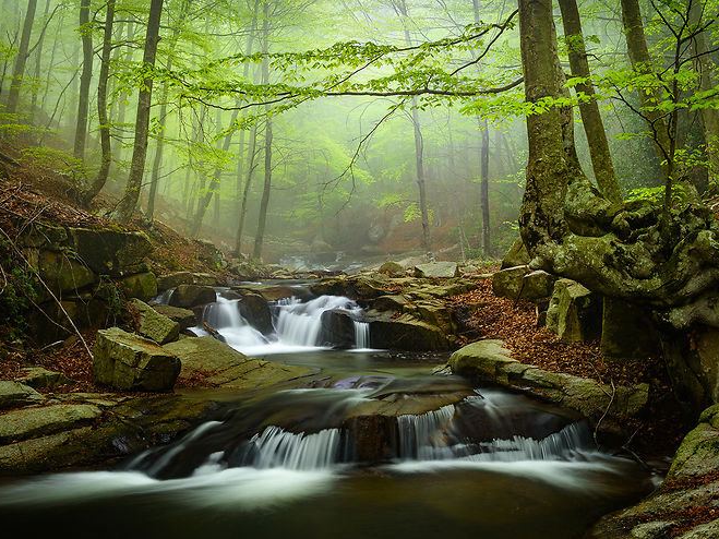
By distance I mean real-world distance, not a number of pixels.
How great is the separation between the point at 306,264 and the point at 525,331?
80.3 feet

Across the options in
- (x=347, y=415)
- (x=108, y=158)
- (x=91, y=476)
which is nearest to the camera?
(x=91, y=476)

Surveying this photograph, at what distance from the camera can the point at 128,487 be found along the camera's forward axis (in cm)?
424

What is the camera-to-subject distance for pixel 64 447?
4.41 m

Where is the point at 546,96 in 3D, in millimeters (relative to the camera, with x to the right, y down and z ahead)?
(2252, -2085, 5090)

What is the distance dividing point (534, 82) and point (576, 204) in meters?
1.67

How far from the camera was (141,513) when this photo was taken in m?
3.76

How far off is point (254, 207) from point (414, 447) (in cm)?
3637

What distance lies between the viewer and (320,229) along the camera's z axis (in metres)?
36.3

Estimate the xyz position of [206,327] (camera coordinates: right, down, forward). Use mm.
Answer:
(-3650, 1398, 10150)

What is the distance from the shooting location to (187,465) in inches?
185

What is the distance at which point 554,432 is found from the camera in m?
5.01

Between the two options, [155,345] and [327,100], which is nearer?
[155,345]

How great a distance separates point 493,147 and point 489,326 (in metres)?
25.7

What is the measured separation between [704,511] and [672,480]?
0.68 meters

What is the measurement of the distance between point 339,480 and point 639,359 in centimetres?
403

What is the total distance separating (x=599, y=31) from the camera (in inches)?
1159

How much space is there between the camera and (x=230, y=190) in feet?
112

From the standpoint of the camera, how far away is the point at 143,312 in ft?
26.7

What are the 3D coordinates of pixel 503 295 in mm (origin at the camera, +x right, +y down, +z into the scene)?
(3390, 604, 9930)

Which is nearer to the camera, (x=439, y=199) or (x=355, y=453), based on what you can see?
(x=355, y=453)

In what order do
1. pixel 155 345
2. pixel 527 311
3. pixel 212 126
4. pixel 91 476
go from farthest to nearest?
1. pixel 212 126
2. pixel 527 311
3. pixel 155 345
4. pixel 91 476

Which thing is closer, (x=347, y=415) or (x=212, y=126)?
(x=347, y=415)
